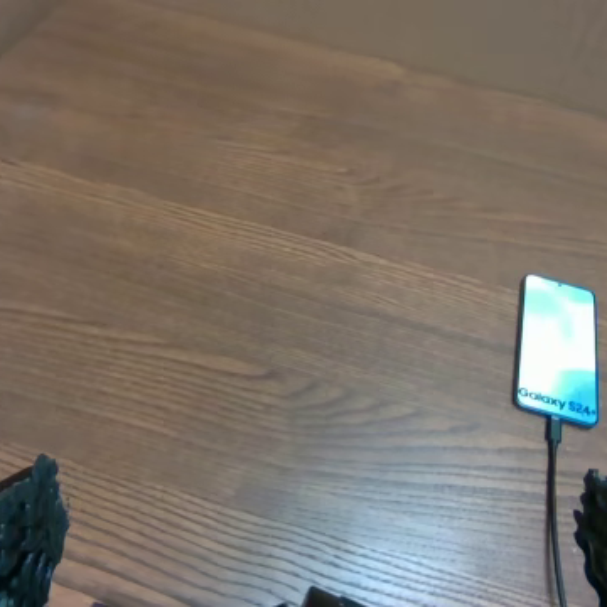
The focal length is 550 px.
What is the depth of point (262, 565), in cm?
39.3
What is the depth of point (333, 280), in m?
0.548
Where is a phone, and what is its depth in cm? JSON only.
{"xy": [555, 390], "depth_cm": 49.7}
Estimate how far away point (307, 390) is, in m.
0.476
